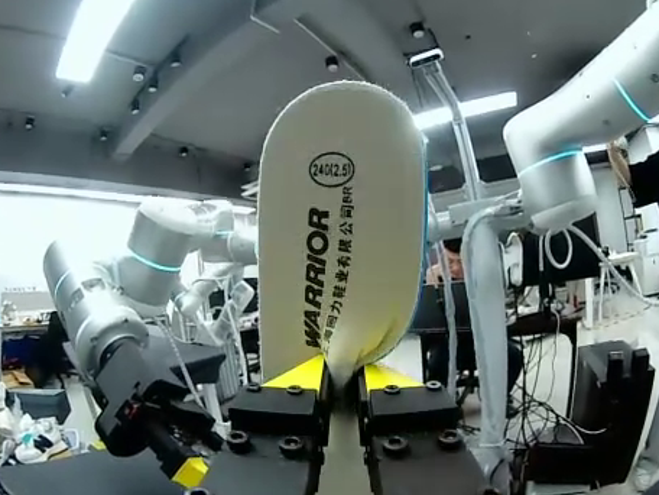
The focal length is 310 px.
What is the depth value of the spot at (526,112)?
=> It's roughly 14.0 inches from the lens.
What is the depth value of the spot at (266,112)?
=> It's roughly 153.1 inches from the lens.
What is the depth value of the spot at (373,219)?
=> It's roughly 4.0 inches from the lens.
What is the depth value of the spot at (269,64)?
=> It's roughly 114.2 inches from the lens.
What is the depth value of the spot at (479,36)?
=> It's roughly 96.6 inches from the lens.
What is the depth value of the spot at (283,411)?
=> It's roughly 2.9 inches from the lens.
